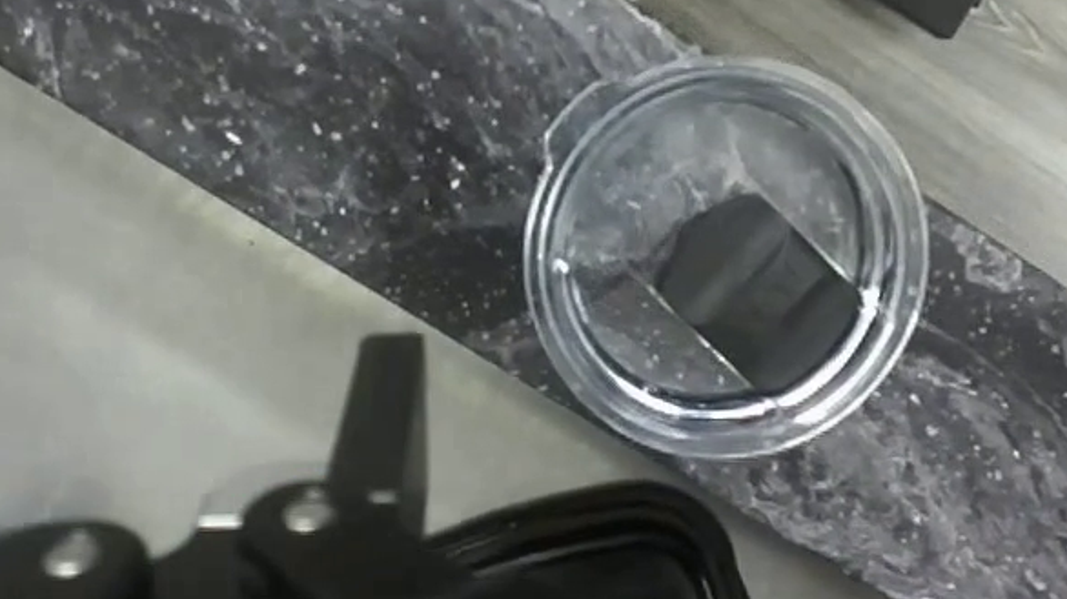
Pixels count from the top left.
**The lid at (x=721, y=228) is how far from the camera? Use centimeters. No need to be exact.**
Roughly 29cm from the viewpoint.

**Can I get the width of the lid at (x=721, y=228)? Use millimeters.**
88mm or so.

